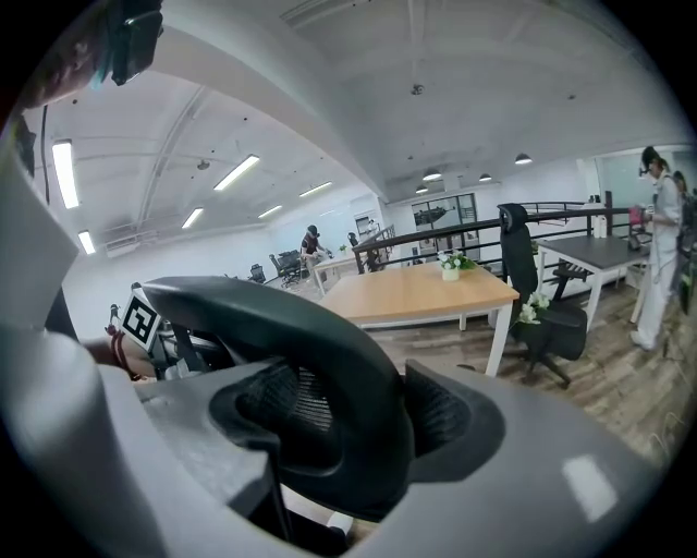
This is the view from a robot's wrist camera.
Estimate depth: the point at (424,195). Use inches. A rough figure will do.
257in.
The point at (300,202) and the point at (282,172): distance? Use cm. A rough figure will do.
162cm.
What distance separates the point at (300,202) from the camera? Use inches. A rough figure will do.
233in.
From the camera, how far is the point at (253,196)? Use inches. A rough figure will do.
197in.
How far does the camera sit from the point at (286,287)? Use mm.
5391mm.
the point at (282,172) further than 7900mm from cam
No.
